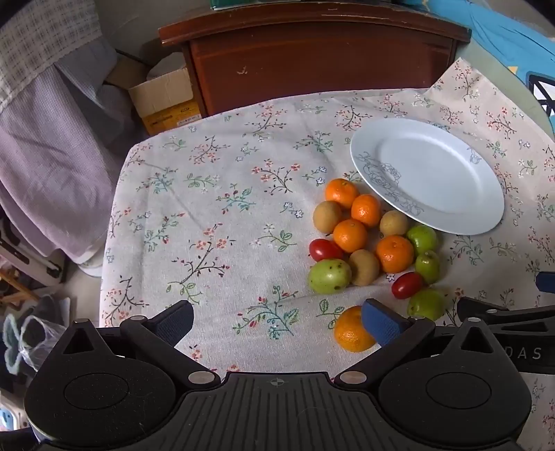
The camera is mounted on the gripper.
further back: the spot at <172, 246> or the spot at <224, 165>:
spot at <224, 165>
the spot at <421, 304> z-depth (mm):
171
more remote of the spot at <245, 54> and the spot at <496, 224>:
spot at <245, 54>
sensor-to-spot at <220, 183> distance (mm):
284
